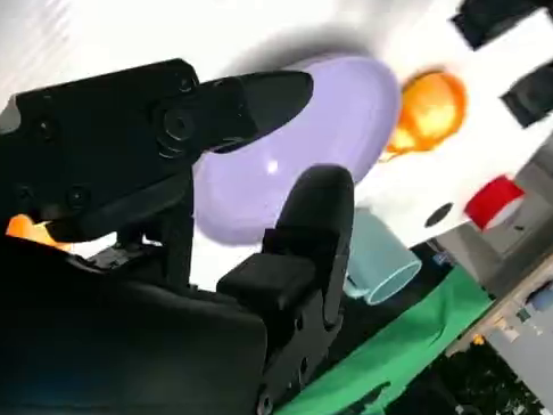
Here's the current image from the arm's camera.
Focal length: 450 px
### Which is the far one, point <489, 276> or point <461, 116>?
point <489, 276>

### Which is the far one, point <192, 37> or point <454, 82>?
point <454, 82>

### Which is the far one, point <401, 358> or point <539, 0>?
point <401, 358>

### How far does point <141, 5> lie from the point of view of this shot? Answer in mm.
about 221 millimetres

